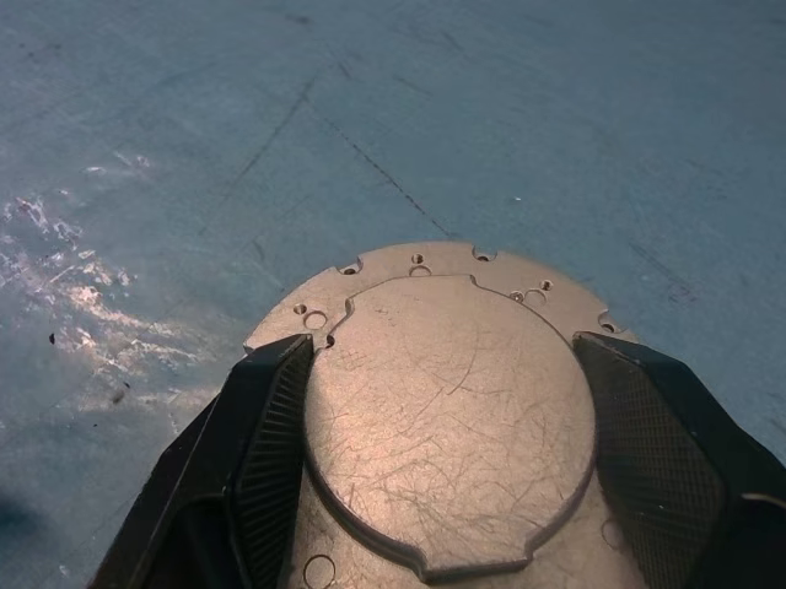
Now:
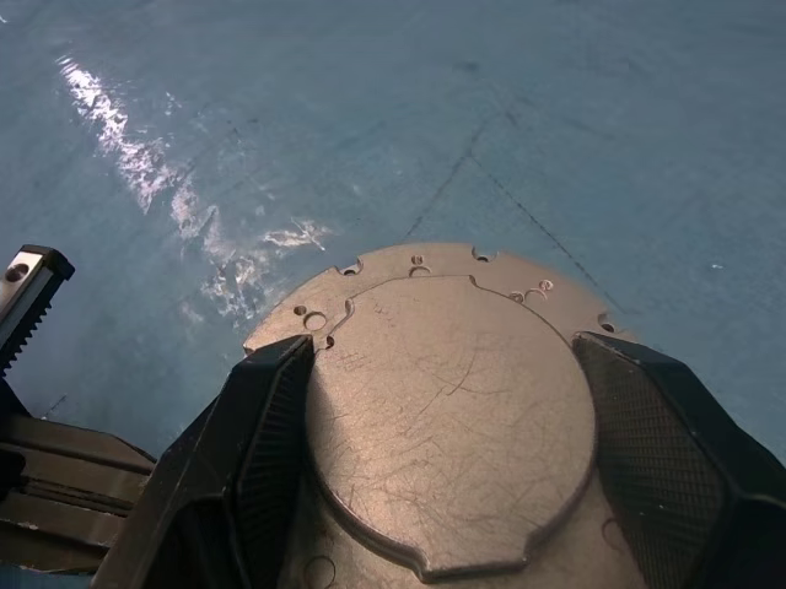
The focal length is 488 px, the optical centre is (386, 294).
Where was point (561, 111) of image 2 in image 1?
[389, 67]
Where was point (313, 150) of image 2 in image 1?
[135, 84]
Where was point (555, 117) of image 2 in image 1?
[383, 72]
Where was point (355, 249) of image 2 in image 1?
[190, 183]
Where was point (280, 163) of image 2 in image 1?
[95, 95]
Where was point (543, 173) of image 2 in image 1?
[374, 119]
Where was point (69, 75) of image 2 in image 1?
out of view
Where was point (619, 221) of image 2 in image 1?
[441, 162]
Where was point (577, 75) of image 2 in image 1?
[401, 39]
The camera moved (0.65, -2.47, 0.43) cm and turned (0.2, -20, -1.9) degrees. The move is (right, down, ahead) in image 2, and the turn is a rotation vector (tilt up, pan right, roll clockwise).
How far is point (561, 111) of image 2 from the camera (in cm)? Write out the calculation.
Same point in image 1: (389, 67)
Lens distortion: small
Corrected for the turn = (389, 67) rotated by (-0.2, 20, 1.9) degrees = (575, 57)
Shift in y = 57 − 111 = -54 px
Pixels from centre = 57 − 294 = -237 px
Depth = (focal length × move down − pixels from centre × move ahead) ÷ shift = (488 × (-2.47) − (-237) × 0.43) ÷ (-54) = (-1205.36 − (-101.91)) ÷ (-54) = -1103.45 ÷ (-54) = 20.4 cm
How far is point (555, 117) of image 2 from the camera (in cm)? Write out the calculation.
Same point in image 1: (383, 72)
Lens distortion: small
Corrected for the turn = (383, 72) rotated by (-0.2, 20, 1.9) degrees = (568, 63)
Shift in y = 63 − 117 = -54 px
Pixels from centre = 63 − 294 = -231 px
Depth = (focal length × move down − pixels from centre × move ahead) ÷ shift = (488 × (-2.47) − (-231) × 0.43) ÷ (-54) = (-1205.36 − (-99.33)) ÷ (-54) = -1106.03 ÷ (-54) = 20.5 cm
